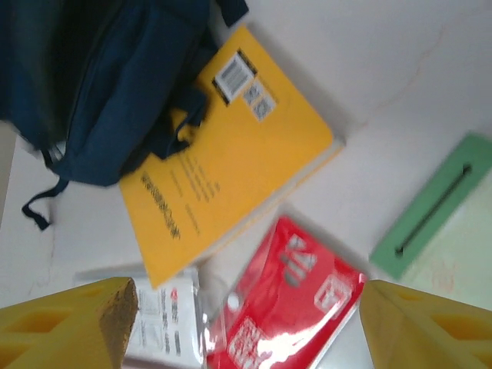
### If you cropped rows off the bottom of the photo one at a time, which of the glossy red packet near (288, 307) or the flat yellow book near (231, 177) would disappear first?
The glossy red packet

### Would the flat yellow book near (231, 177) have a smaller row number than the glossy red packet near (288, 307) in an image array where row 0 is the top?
Yes

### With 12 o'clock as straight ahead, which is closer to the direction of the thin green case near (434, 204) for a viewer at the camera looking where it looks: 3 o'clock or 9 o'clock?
3 o'clock

